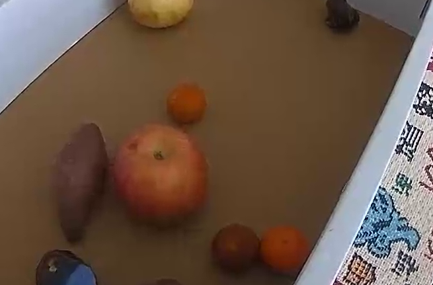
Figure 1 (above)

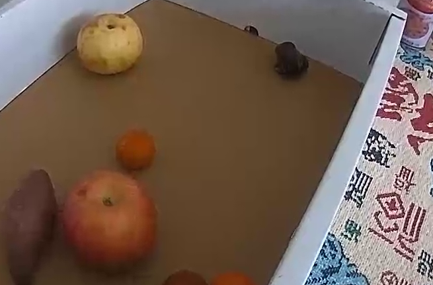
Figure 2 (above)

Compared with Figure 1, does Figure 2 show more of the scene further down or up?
Up
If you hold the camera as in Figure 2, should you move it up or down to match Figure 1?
Down
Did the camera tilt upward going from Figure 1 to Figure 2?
Yes
